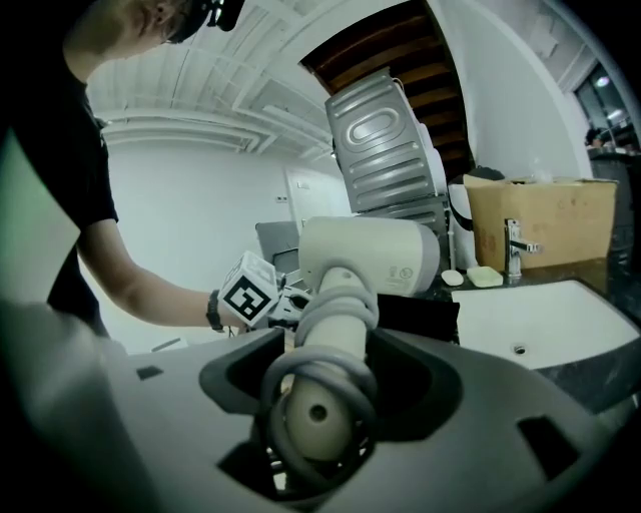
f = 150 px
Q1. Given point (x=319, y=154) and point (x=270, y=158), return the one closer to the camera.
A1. Pretty sure it's point (x=270, y=158).

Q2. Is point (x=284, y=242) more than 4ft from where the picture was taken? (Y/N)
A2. Y.

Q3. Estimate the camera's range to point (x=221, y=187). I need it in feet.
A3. Point (x=221, y=187) sits about 5.1ft away.

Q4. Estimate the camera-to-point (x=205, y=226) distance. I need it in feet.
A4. Looks like 4.6ft.

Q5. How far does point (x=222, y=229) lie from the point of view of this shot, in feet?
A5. Close to 5.1ft.

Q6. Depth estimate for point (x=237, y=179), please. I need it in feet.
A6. I'd estimate 5.7ft.

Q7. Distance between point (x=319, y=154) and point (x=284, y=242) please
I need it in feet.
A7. ~6.4ft

